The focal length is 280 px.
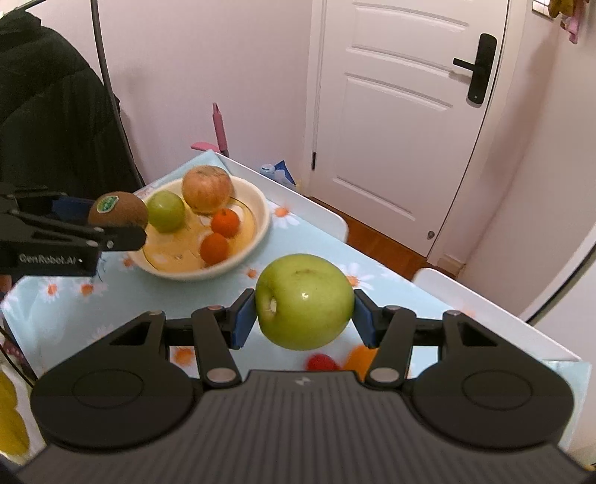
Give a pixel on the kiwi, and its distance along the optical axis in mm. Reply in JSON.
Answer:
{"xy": [117, 212], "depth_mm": 176}

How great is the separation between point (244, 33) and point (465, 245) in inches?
51.88

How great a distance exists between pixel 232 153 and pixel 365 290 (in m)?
0.963

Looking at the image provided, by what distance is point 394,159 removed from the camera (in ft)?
3.896

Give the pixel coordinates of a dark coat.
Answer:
(48, 123)

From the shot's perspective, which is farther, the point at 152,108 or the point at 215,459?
the point at 152,108

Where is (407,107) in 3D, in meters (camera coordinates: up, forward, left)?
(0.505, 1.004, -0.438)

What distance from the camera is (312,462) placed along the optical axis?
0.033m

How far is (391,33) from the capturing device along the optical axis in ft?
2.807

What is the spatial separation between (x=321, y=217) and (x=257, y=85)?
893 mm

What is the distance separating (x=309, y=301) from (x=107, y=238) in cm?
13.6

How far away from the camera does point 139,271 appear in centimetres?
31.5

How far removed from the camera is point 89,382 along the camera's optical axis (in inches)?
1.68

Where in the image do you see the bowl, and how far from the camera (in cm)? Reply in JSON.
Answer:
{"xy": [259, 231], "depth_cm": 34.0}

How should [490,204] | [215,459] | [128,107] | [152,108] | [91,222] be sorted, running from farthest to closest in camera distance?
[490,204], [152,108], [128,107], [91,222], [215,459]

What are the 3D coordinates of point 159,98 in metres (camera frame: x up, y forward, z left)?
(0.417, 0.724, 0.447)

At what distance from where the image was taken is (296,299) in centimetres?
11.5

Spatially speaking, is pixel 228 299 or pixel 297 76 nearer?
pixel 228 299

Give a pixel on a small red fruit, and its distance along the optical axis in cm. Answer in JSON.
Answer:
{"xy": [322, 362], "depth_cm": 22.9}

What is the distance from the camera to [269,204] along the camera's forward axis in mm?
415

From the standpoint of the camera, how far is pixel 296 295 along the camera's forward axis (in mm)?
115

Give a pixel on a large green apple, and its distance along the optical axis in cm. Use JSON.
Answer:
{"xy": [304, 301], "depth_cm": 11.4}
